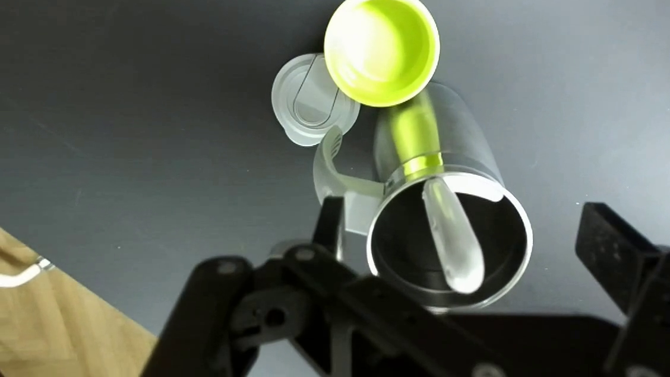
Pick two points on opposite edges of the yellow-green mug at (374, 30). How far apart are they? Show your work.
Actual size: about 8.1 cm
Opposite edges: (325, 37), (434, 23)
Apparent size = sqrt((434 - 325)^2 + (37 - 23)^2) = 110 px
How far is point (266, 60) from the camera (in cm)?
41.8
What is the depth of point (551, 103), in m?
0.425
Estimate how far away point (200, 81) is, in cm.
42.7
